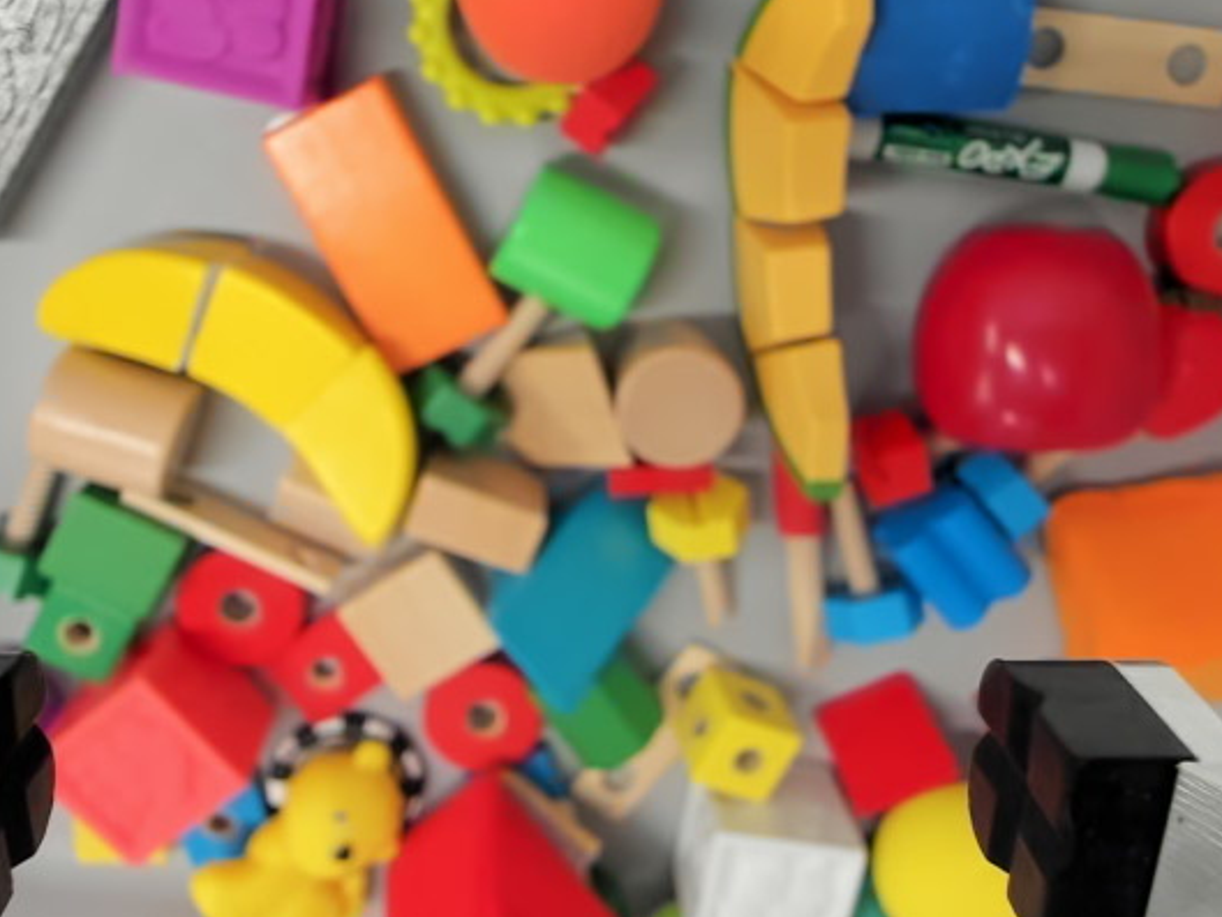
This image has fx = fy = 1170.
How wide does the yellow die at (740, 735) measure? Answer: 0.045 m.
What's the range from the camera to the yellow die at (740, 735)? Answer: 0.430 m.
